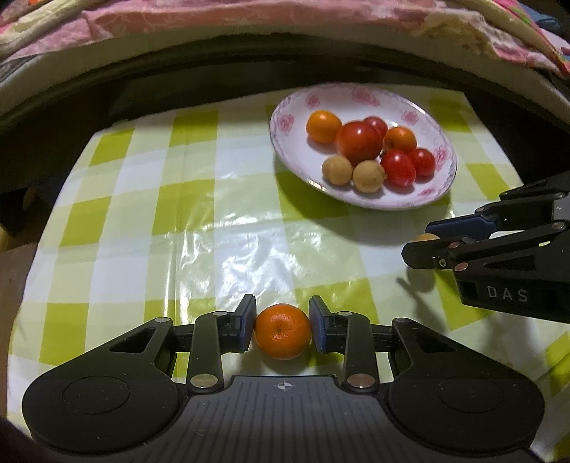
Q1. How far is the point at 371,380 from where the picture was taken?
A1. 6.0 centimeters.

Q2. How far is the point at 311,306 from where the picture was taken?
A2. 14.1 centimeters.

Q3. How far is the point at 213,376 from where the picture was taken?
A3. 6.3 centimeters.

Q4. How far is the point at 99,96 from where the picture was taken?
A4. 25.6 centimeters.

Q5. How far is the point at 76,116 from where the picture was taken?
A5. 27.0 centimeters.

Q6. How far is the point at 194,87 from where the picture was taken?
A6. 27.5 centimeters.

